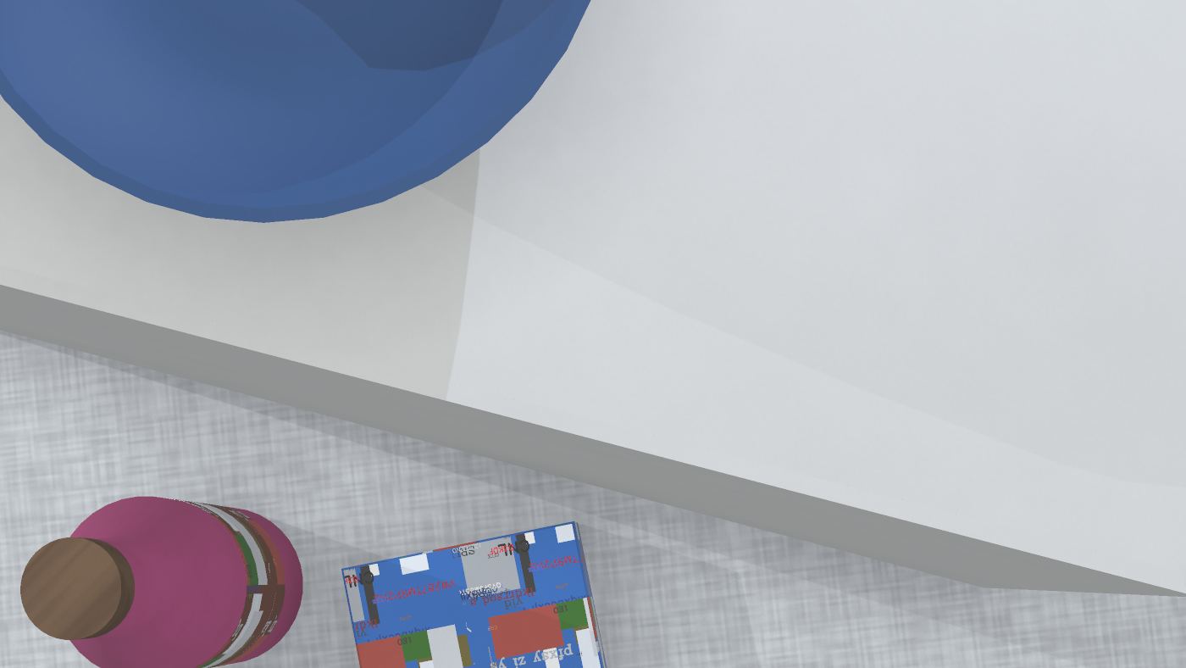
Operator: Nearer to camera: the bottle @ (166, 585), or the spot at pixel (218, 487)? Tell me briefly.
Robot: Closer: the bottle @ (166, 585)
Operator: I'd like to know the distance between the bottle @ (166, 585) and the spot at pixel (462, 548). Give it in inches. Tell me briefly.
Robot: About 6.6 in apart.
Operator: Depth-wise, how much farther is the spot at pixel (462, 548) than the spot at pixel (335, 307)? Give it in inches. Tell me briefly.
Robot: Roughly 15.4 in.
Operator: Measure how far the spot at pixel (512, 314) and the spot at pixel (486, 432) are from each other. Give it in inches. Tell me briefly.
Robot: Around 5.5 in, point to point.
Operator: Give me the range from the camera to the spot at pixel (344, 138). Give it in inches. Tell me briefly.
Robot: 20.7 in.
